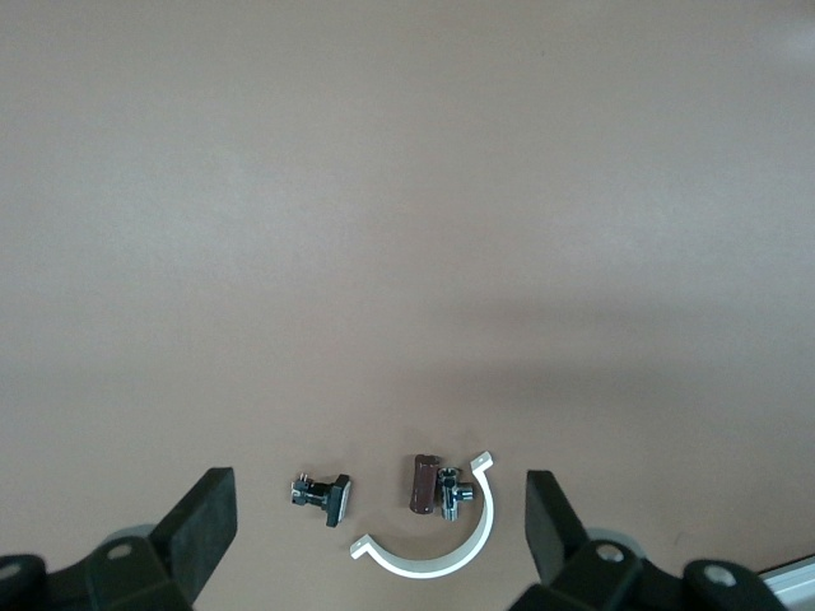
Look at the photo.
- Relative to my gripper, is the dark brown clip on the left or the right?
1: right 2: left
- 1
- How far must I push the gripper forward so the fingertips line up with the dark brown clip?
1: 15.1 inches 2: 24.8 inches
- 1
